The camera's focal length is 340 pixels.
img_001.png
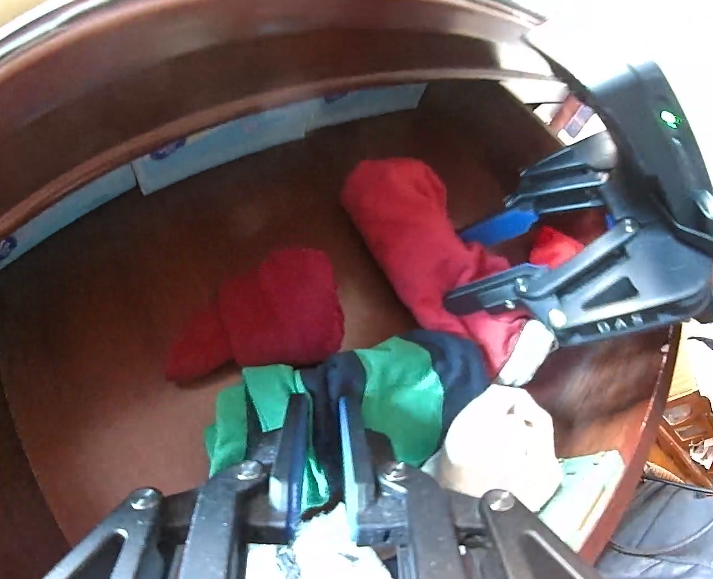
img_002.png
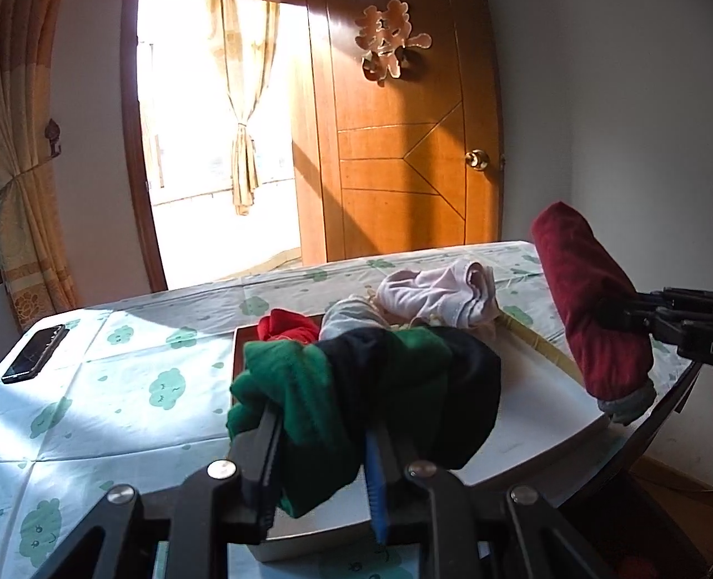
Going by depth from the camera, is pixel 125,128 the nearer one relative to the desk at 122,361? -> No.
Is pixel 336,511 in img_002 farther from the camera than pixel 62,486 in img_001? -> Yes.
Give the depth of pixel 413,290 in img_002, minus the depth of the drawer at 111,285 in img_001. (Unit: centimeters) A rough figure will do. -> 17 cm.
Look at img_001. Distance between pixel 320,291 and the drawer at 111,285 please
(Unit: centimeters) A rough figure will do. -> Roughly 12 cm.
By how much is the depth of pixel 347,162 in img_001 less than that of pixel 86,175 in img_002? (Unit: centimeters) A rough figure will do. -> 48 cm.
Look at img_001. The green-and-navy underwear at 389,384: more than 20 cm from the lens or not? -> No.
